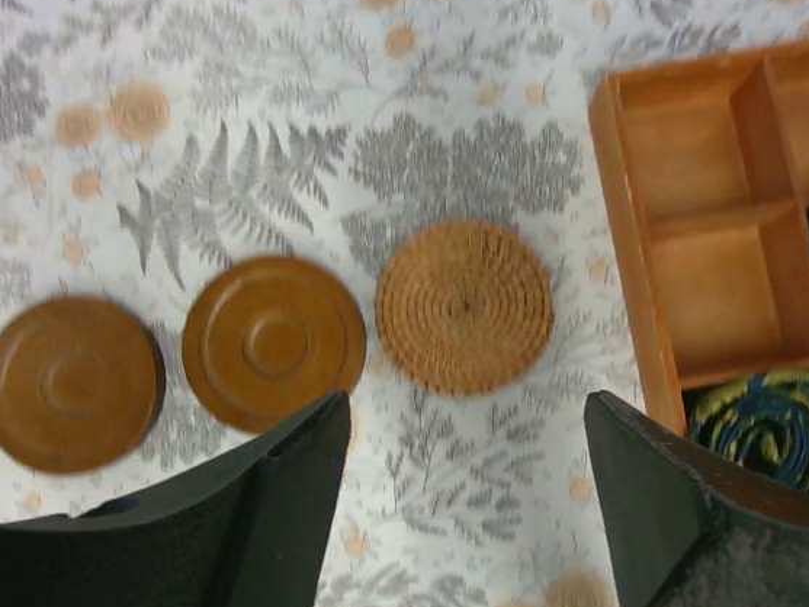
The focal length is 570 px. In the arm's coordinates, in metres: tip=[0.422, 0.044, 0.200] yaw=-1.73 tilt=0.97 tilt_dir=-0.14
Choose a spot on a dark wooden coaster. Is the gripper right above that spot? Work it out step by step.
Dark wooden coaster: pixel (82, 371)
Spot straight below the gripper: (482, 394)
Gap right in the image: about -0.243 m
Gap up in the image: about 0.015 m
Image right, in the arm's axes = (cos(yaw), sin(yaw)) = (cos(-1.73), sin(-1.73)) = (-0.159, -0.987)
Image up, in the arm's axes = (-sin(yaw), cos(yaw)) = (0.987, -0.159)
Move = gap right * image right + gap up * image up = -0.243 * (-0.159, -0.987) + 0.015 * (0.987, -0.159) = (0.053, 0.237) m
Goal = tip + move = (0.422, 0.044) + (0.053, 0.237) = (0.475, 0.281) m
Distance to move = sqrt(0.053^2 + 0.237^2) = 0.243 m
Lined up (within 0.02 m)? 0.243 >= 0.02, so no
